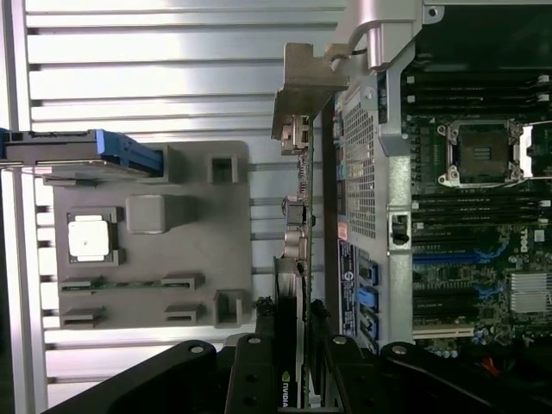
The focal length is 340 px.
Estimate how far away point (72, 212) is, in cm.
36.9
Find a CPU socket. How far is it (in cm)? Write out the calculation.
Pixel: (481, 146)
Edges: (446, 154), (517, 153)
Apparent size = sqrt((517 - 446)^2 + (154 - 153)^2) = 71 px
True size ≈ 8.1 cm
Distance from the camera = focal length * true size / apparent size = 340 * 8.1 / 71 = 38.8 cm
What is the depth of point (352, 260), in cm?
38.0
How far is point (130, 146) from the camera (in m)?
0.265
